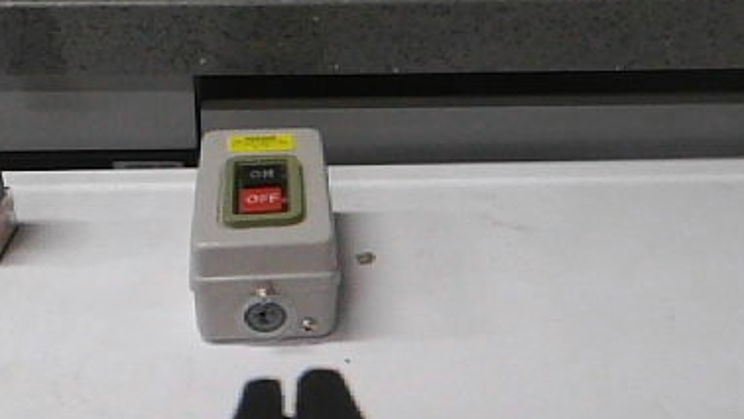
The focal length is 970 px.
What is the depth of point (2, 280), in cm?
43.6
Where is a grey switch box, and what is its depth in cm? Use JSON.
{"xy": [264, 276], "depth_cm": 37.6}
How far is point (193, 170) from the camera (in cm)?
52.6
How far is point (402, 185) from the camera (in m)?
0.506
